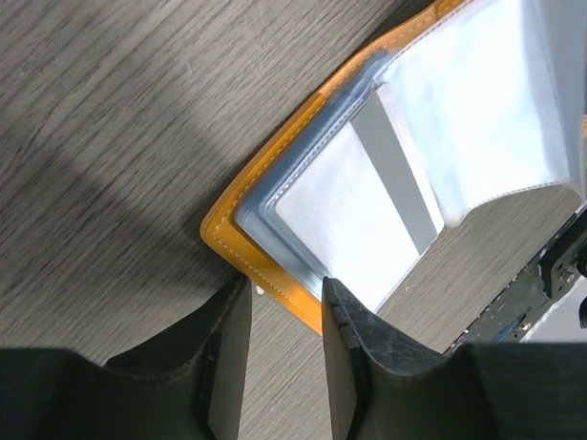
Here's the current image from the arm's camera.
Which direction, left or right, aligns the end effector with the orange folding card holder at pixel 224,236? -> left
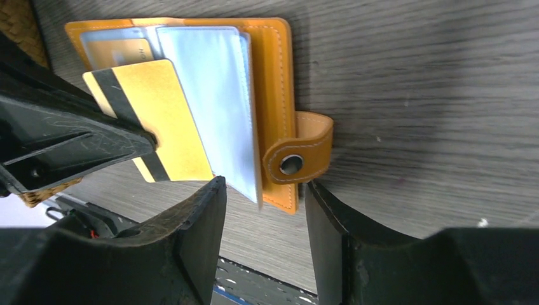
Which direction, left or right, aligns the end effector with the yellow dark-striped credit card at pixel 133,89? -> left
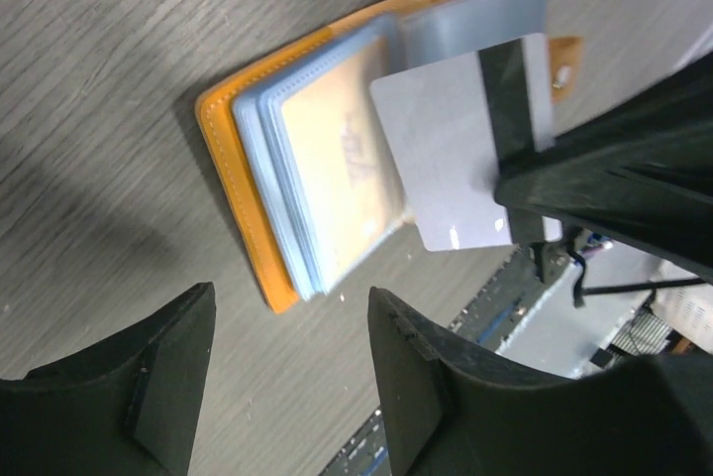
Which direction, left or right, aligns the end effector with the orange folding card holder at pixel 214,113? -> left
